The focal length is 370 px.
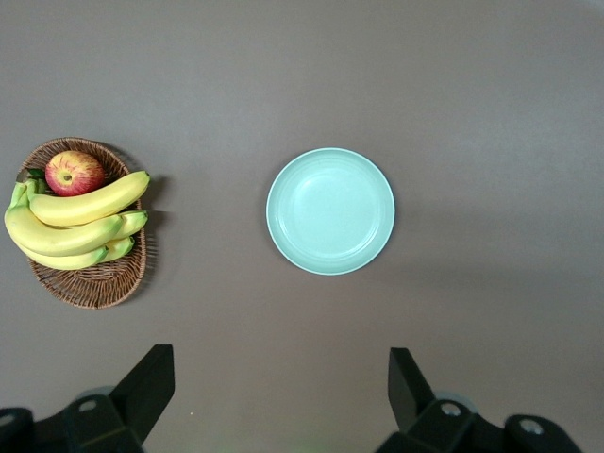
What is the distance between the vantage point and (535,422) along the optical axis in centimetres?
9.6

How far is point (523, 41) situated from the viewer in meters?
0.54

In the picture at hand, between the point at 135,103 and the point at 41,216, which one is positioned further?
the point at 135,103

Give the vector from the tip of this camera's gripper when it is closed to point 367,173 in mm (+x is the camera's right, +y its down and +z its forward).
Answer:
(108, -152, 405)

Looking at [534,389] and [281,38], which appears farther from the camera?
[534,389]

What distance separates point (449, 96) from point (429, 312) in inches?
13.69

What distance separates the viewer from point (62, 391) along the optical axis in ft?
2.20

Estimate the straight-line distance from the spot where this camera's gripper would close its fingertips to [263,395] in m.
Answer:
0.55

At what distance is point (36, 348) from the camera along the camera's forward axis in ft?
2.16

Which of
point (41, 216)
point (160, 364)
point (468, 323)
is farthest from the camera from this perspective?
point (468, 323)

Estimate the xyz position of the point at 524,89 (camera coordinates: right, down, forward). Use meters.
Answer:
(0.332, -0.214, 0.548)

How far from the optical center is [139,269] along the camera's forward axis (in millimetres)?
597

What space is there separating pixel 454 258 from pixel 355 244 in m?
0.16

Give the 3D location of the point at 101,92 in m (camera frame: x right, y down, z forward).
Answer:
(-0.323, -0.220, 0.575)

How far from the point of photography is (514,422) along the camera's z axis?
0.323 feet

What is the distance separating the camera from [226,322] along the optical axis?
24.95 inches

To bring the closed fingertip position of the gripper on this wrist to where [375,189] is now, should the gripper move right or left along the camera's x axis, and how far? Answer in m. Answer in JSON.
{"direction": "right", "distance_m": 0.121}

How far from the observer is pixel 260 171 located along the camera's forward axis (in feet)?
1.93

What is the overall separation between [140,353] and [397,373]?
0.63 metres

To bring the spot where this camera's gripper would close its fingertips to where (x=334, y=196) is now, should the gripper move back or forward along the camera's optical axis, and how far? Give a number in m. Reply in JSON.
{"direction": "forward", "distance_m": 0.421}

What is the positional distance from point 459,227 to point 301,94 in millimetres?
327

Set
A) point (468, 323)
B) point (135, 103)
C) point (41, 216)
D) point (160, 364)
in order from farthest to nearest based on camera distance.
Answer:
point (468, 323), point (135, 103), point (41, 216), point (160, 364)

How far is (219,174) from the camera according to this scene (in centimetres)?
59.1

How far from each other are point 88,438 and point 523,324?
2.227 ft

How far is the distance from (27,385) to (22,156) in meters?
0.42

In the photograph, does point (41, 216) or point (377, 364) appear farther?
point (377, 364)

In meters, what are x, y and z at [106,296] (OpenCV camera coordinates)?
(-0.336, 0.112, 0.613)
